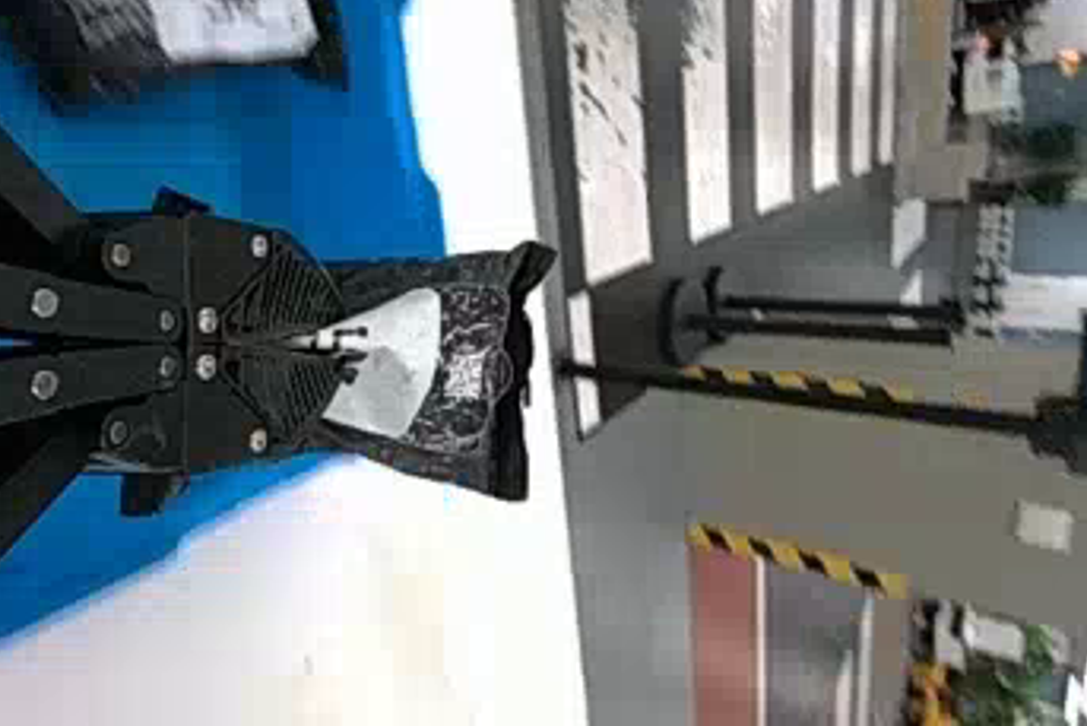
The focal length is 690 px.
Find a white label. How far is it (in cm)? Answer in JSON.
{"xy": [229, 7], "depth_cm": 28.4}
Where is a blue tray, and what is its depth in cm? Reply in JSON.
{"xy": [293, 150], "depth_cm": 34.9}
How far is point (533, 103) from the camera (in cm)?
173.5
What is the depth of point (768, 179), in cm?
323.7
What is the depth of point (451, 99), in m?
0.450
